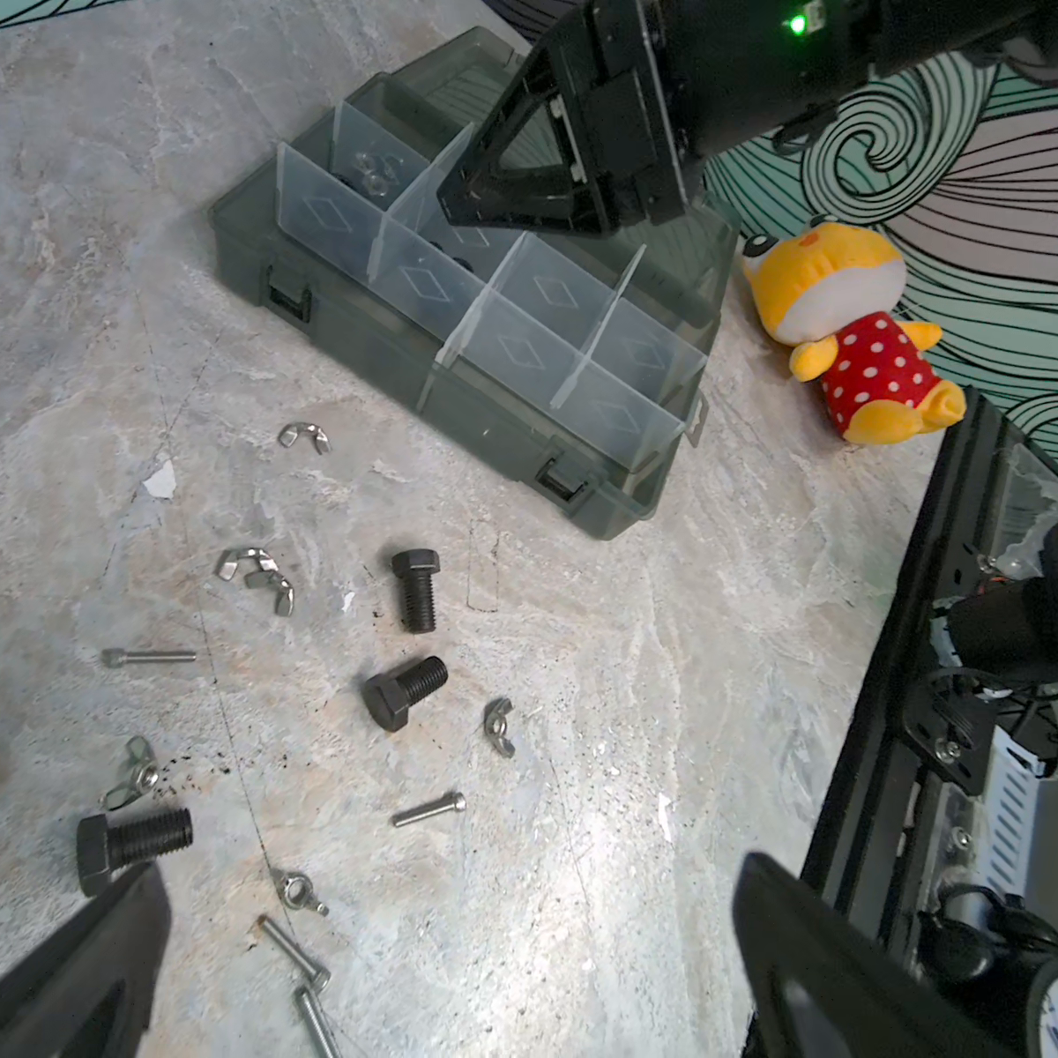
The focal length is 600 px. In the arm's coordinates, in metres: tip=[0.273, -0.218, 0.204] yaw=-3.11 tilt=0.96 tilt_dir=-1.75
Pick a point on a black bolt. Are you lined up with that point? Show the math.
Black bolt: pixel (110, 846)
Where the gripper would land if lowered vertically: (332, 861)
Offset right in the image ≈ -0.089 m
Offset up in the image ≈ 0.006 m
Image right, in the arm's axes = (cos(yaw), sin(yaw)) = (cos(-3.11), sin(-3.11)) = (-1.000, -0.032)
Image up, in the arm's axes = (-sin(yaw), cos(yaw)) = (0.032, -1.000)
Move = offset right × image right + offset up × image up = -0.089 × (-1.000, -0.032) + 0.006 × (0.032, -1.000) = (0.089, -0.003) m
Goal = tip + move = (0.273, -0.218) + (0.089, -0.003) = (0.362, -0.221) m
Length of the move = √(0.089² + (-0.003)²) = 0.089 m
Lined up (within 0.02 m)? 0.089 ≥ 0.02, so no
